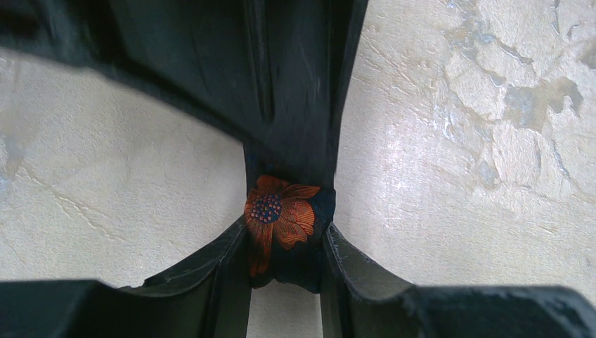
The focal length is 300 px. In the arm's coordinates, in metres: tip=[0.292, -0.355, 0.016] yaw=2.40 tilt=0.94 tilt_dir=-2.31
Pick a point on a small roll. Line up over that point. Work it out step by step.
Small roll: pixel (289, 225)
Where the gripper would land: (286, 220)
Gap right in the image ≈ 0.002 m
Gap up in the image ≈ -0.001 m
Image right, in the arm's axes = (cos(yaw), sin(yaw)) = (cos(2.40), sin(2.40)) = (-0.737, 0.675)
Image up, in the arm's axes = (-sin(yaw), cos(yaw)) = (-0.675, -0.737)
Move = gap right × image right + gap up × image up = 0.002 × (-0.737, 0.675) + (-0.001) × (-0.675, -0.737) = (-0.001, 0.002) m
New position = tip + move = (0.292, -0.355) + (-0.001, 0.002) = (0.291, -0.353) m
Distance to move = √((-0.001)² + 0.002²) = 0.002 m
Lined up before the move (within 0.02 m)? 0.002 < 0.02, so yes
